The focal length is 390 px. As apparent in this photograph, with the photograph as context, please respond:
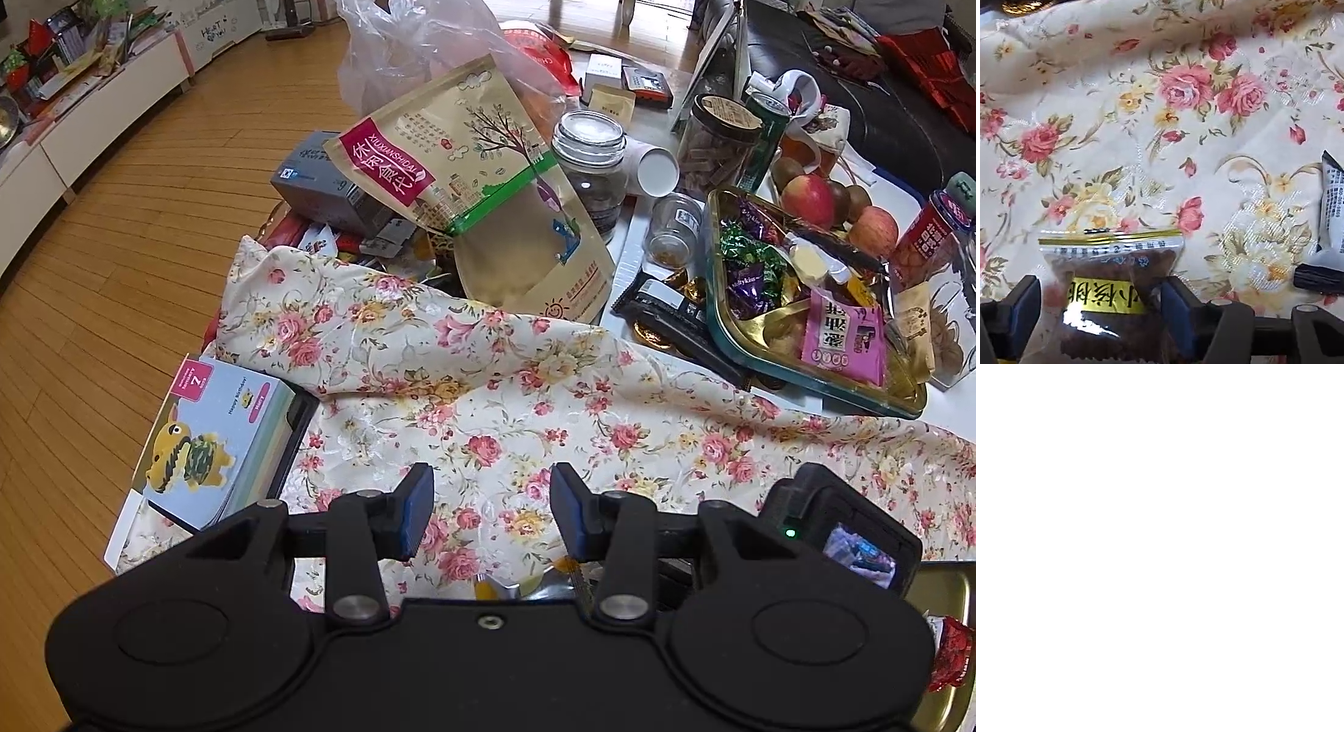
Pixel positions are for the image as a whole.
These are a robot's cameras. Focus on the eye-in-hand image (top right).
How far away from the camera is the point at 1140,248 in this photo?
133mm

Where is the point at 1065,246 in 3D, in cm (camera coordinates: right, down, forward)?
(-3.3, 2.2, 13.2)

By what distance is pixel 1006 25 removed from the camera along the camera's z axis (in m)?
0.169

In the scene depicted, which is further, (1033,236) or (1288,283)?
(1033,236)

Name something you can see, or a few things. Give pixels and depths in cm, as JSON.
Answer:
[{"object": "gold label", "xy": [1110, 296], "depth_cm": 12.9}, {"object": "floral cloth", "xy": [1092, 80], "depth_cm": 20.3}]

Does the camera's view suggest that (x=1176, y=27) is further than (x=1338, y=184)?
Yes

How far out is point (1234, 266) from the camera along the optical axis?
0.541 feet

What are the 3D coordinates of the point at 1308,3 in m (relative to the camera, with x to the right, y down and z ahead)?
(0.082, -0.095, 0.187)

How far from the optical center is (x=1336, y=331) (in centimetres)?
8.0

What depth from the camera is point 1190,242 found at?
170 millimetres

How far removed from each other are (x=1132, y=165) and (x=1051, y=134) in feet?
0.159

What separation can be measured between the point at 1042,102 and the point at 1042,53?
33mm

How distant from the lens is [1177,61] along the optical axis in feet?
0.664

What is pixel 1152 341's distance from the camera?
122mm

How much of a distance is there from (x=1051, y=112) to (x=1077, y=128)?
19mm

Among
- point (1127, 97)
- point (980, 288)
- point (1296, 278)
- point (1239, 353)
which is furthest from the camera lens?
point (1127, 97)

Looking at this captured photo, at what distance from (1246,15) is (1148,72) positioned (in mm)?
60

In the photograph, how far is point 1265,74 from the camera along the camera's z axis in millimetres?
194
